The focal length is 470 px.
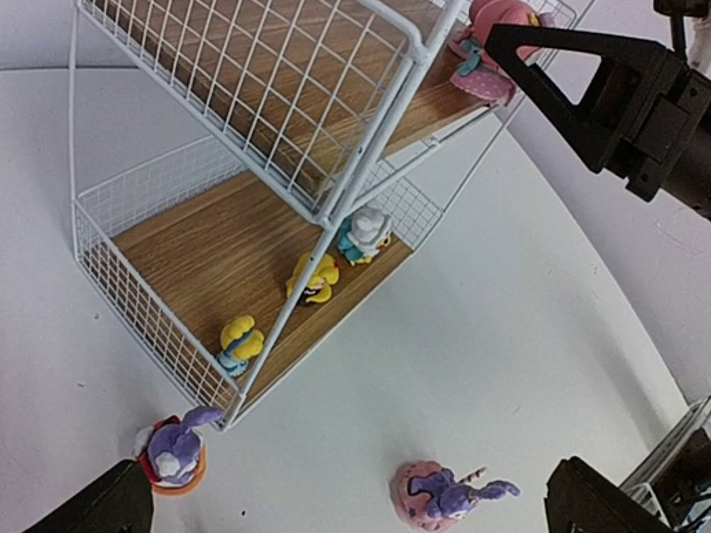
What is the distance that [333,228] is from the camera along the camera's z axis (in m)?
0.167

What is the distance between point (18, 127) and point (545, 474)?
0.683 m

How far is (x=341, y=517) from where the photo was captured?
333 millimetres

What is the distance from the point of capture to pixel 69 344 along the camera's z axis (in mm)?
321

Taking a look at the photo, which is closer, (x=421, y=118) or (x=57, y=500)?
(x=421, y=118)

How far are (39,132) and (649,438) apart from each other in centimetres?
85.5

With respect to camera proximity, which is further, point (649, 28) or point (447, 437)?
point (649, 28)

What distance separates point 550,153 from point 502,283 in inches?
16.39

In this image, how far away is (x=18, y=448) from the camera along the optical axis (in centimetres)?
25.8

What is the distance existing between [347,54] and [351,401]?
0.285m

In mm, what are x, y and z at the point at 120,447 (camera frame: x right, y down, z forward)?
(-171, 133, 296)

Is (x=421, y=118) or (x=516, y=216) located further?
(x=516, y=216)

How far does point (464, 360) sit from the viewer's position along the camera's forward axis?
1.576 ft

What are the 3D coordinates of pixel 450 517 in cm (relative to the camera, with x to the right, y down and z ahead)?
(7.4, 19.6, 32.6)

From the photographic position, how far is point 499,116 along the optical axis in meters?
0.914

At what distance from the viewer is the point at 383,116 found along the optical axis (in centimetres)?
13.1

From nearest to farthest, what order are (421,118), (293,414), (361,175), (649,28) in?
(361,175) < (421,118) < (293,414) < (649,28)

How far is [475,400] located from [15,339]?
16.76 inches

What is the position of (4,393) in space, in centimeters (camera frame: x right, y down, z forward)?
(-26.2, 9.7, 27.4)

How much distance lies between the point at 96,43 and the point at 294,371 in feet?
1.623

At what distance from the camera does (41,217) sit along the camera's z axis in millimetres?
370

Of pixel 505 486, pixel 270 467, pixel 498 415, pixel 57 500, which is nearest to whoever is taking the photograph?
pixel 57 500

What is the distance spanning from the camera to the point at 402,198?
597 mm
